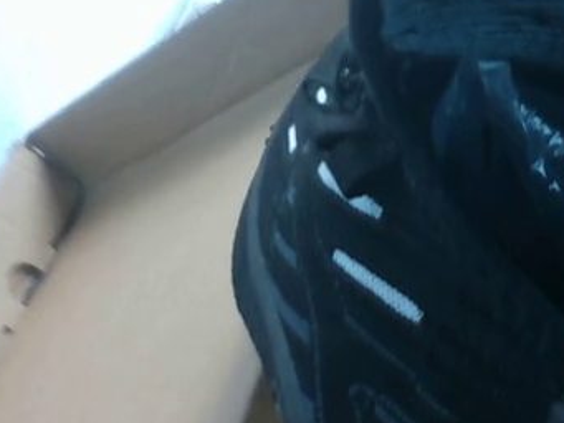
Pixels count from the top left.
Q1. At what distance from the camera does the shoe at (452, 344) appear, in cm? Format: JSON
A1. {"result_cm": 14.6}

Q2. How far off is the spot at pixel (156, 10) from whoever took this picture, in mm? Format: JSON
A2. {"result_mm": 632}

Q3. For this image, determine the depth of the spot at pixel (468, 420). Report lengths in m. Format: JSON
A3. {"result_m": 0.141}

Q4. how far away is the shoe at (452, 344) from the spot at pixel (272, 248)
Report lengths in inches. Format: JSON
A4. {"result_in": 1.9}

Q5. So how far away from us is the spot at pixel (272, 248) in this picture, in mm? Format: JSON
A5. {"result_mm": 186}

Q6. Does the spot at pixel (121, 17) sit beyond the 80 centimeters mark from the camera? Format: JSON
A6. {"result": false}

